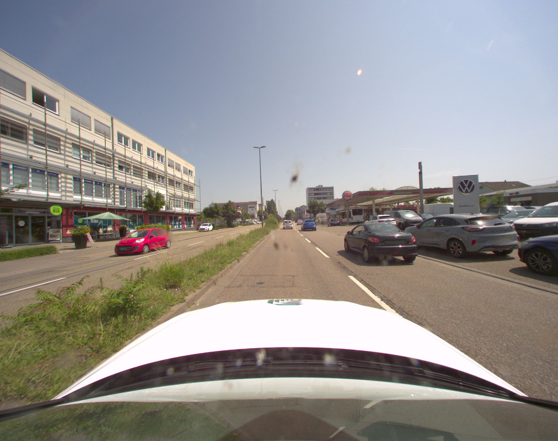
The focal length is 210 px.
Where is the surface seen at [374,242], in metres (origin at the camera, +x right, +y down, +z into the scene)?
(3.06, 0.70, 6.72)

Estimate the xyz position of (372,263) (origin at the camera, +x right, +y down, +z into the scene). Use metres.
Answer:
(3.05, 1.38, 6.86)

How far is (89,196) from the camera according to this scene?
862 inches

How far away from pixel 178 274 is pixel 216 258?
301 cm

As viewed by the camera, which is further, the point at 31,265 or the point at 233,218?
the point at 233,218

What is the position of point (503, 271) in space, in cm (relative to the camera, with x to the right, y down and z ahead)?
(603, 135, 559)

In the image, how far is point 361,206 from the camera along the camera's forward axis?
216 feet

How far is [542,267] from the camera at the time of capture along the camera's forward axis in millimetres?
5063

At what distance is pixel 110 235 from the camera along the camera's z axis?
79.9 feet

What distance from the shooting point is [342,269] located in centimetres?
643

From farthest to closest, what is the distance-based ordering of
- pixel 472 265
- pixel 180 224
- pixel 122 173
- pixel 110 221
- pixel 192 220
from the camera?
pixel 192 220
pixel 180 224
pixel 122 173
pixel 110 221
pixel 472 265

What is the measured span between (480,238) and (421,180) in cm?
2083

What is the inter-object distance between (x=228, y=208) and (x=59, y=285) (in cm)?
4927

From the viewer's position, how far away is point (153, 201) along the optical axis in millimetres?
23726

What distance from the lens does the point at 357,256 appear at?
28.0ft

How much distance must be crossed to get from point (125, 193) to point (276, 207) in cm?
4092

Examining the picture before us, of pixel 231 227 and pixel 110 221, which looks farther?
pixel 231 227

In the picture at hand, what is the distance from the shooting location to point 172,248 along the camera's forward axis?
14.5 m

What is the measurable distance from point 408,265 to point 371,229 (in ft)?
5.42

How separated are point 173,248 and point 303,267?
1143 cm

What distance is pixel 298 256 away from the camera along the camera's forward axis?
8946 millimetres

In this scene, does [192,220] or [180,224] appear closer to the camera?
[180,224]

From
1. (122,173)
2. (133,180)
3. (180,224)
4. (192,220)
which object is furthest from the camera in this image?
(192,220)
